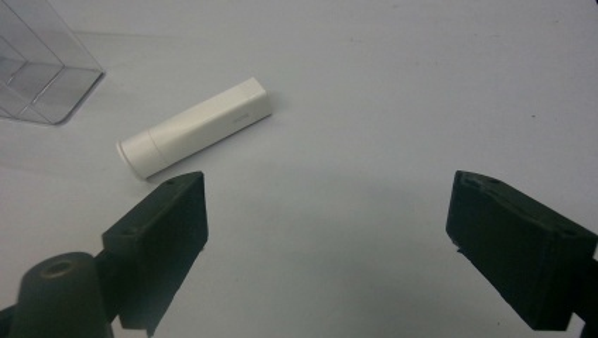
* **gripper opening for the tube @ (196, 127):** 2.3 centimeters
